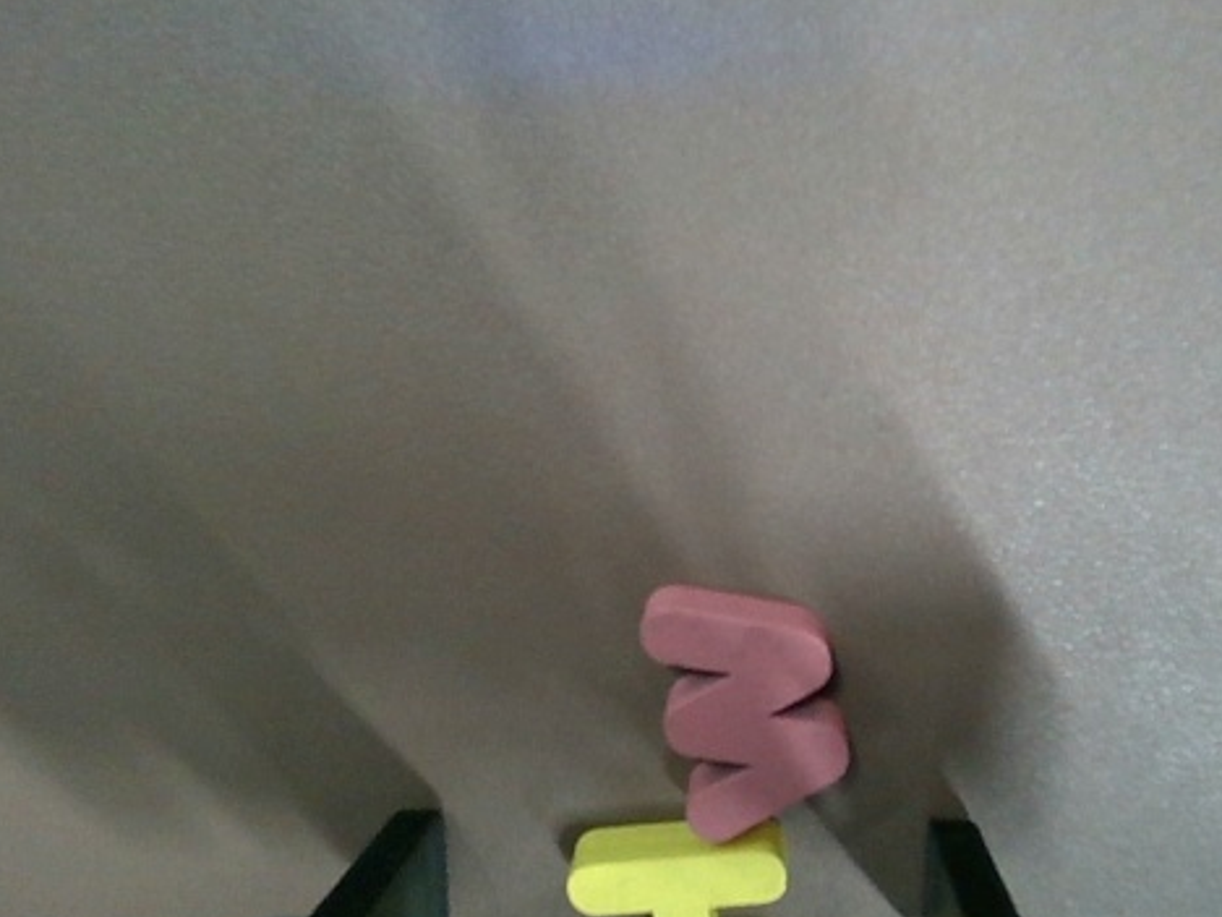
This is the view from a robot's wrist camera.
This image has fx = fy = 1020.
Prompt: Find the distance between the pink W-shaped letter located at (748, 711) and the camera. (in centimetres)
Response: 13.2 cm

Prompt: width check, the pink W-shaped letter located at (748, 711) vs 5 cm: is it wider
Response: no

